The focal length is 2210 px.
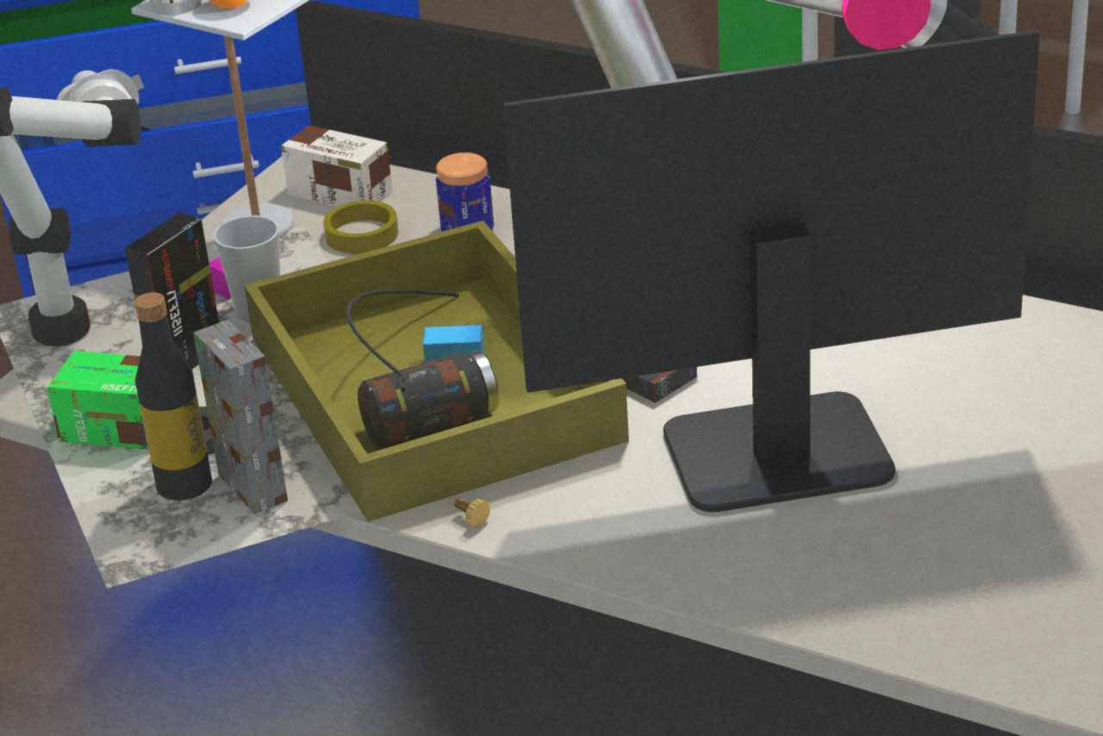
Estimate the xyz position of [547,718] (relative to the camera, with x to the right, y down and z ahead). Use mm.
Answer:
(-5, 467, 2953)

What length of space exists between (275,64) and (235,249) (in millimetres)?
967

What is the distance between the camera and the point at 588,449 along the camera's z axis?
7.769ft

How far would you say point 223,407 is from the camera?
2.28 meters

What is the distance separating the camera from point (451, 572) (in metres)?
3.23

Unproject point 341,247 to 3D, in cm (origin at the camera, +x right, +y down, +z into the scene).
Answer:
(-26.2, -15.0, 276.1)

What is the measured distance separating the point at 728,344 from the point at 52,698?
1.27 m

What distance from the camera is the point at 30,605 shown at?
10.569ft

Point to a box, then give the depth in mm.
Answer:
(97,401), 2406 mm

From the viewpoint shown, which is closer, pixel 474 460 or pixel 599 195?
pixel 599 195

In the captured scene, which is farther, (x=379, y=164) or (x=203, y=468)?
(x=379, y=164)

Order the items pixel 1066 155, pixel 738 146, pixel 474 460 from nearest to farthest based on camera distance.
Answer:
pixel 738 146, pixel 474 460, pixel 1066 155

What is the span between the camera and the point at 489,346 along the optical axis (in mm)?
2555

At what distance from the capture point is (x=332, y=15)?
2938mm

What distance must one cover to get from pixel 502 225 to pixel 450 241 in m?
0.17

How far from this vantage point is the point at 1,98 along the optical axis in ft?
7.68

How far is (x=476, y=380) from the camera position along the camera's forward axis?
2.39m

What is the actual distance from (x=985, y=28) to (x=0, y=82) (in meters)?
1.57
